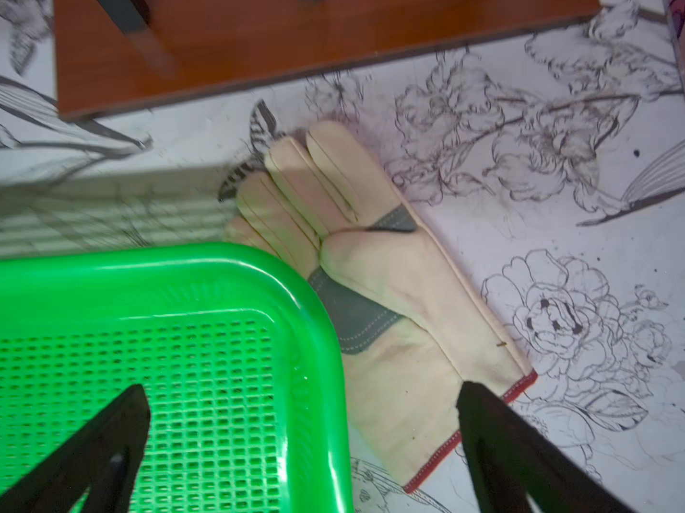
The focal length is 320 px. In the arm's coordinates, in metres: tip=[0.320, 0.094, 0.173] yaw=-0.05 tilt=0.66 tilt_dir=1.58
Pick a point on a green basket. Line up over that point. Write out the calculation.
Green basket: at (331, 361)
Spot straight below the gripper: (312, 357)
Error right in the picture ~ 0.009 m
Error up in the picture ~ -0.002 m
Picture right, in the arm's axes = (cos(yaw), sin(yaw)) = (cos(-0.05), sin(-0.05)) = (0.999, -0.050)
Picture up, in the arm's axes = (-sin(yaw), cos(yaw)) = (0.050, 0.999)
Move = error right * picture right + error up * picture up = 0.009 * (0.999, -0.050) + (-0.002) * (0.050, 0.999) = (0.009, -0.002) m
New position = tip + move = (0.320, 0.094) + (0.009, -0.002) = (0.329, 0.092) m
Length of the move = sqrt(0.009**2 + (-0.002)**2) = 0.009 m
Lined up to begin with (within 0.02 m)? 0.009 < 0.02, so yes
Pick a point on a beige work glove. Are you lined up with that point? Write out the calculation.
Beige work glove: at (390, 286)
Spot straight below the gripper: (312, 357)
Error right in the picture ~ 0.055 m
Error up in the picture ~ 0.033 m
Picture right, in the arm's axes = (cos(yaw), sin(yaw)) = (cos(-0.05), sin(-0.05)) = (0.999, -0.050)
Picture up, in the arm's axes = (-sin(yaw), cos(yaw)) = (0.050, 0.999)
Move = error right * picture right + error up * picture up = 0.055 * (0.999, -0.050) + 0.033 * (0.050, 0.999) = (0.057, 0.030) m
New position = tip + move = (0.320, 0.094) + (0.057, 0.030) = (0.377, 0.124) m
Length of the move = sqrt(0.057**2 + 0.030**2) = 0.064 m
Lined up (within 0.02 m)? 0.064 >= 0.02, so no
